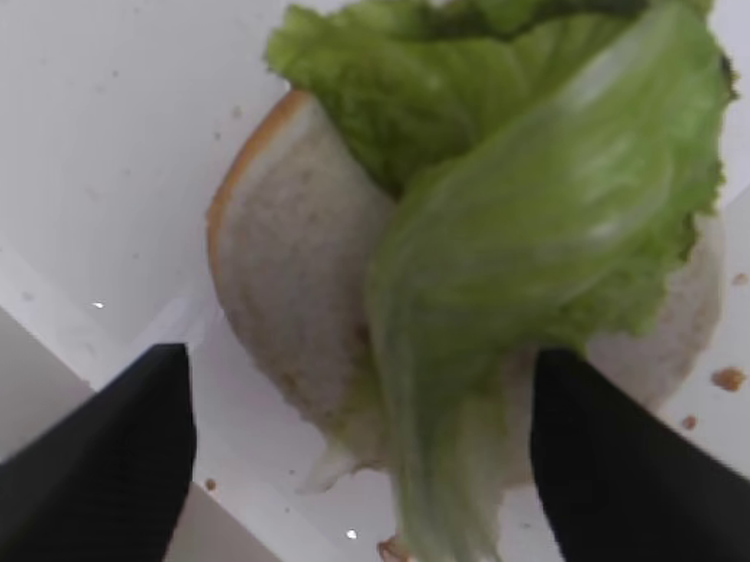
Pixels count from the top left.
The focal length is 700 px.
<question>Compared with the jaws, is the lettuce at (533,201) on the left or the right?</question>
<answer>right</answer>
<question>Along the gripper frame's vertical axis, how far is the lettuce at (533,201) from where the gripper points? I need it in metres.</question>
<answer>up: 0.042 m</answer>
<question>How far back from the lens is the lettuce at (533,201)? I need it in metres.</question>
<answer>0.091 m</answer>
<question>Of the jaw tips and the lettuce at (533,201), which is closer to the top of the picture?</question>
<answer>the lettuce at (533,201)</answer>
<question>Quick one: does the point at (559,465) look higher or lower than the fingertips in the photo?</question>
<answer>lower</answer>
